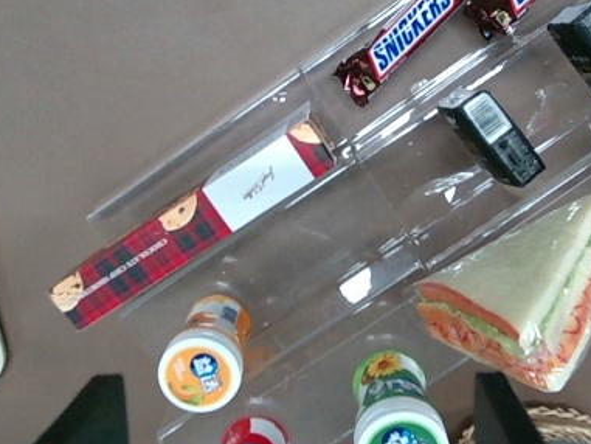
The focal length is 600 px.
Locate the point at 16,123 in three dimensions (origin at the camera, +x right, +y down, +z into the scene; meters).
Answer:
(-0.249, -0.089, 0.548)

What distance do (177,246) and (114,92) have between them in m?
0.171

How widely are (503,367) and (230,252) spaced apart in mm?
284

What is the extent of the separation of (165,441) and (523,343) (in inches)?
14.64

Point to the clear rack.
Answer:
(414, 219)

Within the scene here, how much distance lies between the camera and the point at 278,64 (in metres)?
0.521

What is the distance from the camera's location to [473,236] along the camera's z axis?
53.3cm

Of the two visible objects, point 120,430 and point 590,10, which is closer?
point 120,430

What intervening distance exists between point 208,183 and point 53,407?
1.036 ft

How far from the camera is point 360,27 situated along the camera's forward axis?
50.8 cm

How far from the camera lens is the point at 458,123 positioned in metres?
0.417

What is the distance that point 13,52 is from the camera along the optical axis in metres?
0.533

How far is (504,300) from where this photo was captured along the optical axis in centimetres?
33.2

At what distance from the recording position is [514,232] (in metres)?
0.397

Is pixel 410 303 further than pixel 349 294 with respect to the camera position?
No

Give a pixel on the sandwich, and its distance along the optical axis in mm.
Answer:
[534, 295], 323 mm

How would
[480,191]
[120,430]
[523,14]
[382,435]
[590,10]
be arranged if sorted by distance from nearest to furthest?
[120,430]
[382,435]
[590,10]
[523,14]
[480,191]

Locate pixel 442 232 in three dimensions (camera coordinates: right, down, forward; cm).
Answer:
(13.6, 0.9, 54.3)

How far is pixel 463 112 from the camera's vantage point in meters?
0.402
